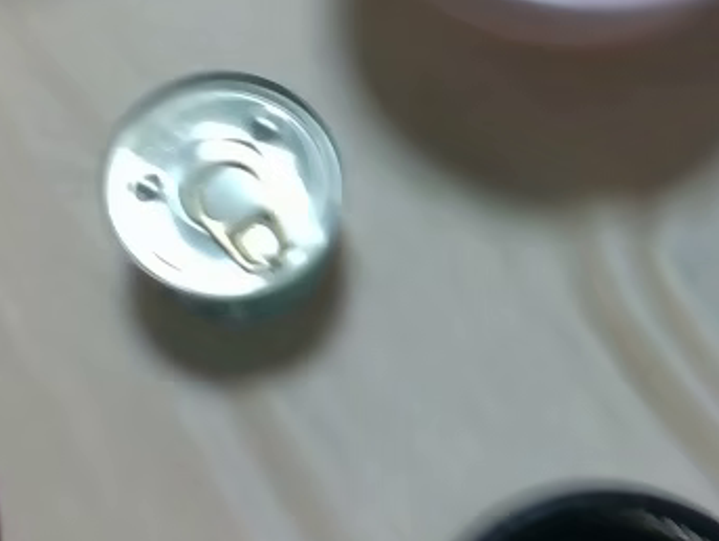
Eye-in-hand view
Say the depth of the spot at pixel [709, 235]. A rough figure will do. 15 inches
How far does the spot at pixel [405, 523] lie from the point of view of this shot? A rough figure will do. 14 inches
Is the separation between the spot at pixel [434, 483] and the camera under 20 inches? yes
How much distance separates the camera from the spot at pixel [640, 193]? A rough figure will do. 15 inches
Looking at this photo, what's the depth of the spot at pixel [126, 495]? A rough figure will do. 14 inches
